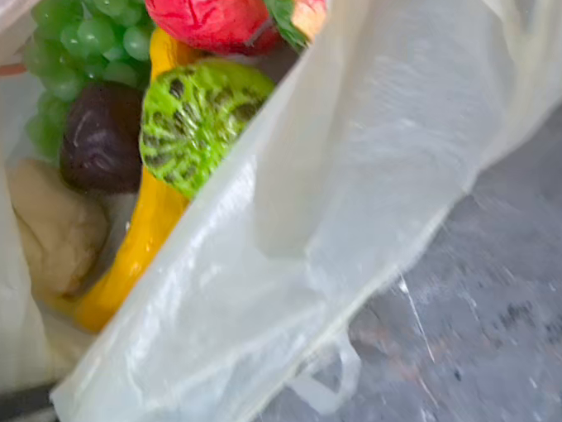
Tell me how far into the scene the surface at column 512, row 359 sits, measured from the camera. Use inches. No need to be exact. 9 inches.
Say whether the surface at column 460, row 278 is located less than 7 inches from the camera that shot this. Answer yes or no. No.
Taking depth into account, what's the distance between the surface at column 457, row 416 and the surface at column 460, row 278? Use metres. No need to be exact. 0.06 metres.
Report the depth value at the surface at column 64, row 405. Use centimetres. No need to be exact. 29 centimetres.
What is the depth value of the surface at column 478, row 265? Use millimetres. 244 millimetres.
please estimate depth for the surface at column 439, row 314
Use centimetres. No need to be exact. 25 centimetres.
